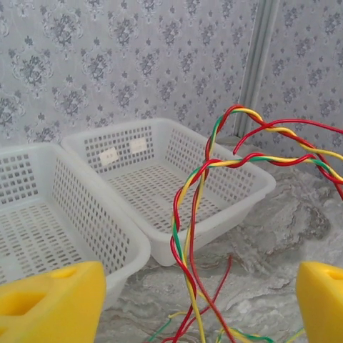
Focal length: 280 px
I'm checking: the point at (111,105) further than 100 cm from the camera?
nope

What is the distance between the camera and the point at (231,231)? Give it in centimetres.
51

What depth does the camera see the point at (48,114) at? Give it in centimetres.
55

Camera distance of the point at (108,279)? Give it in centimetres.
29

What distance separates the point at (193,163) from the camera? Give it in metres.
0.63

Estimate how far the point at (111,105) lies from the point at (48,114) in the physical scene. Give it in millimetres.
129

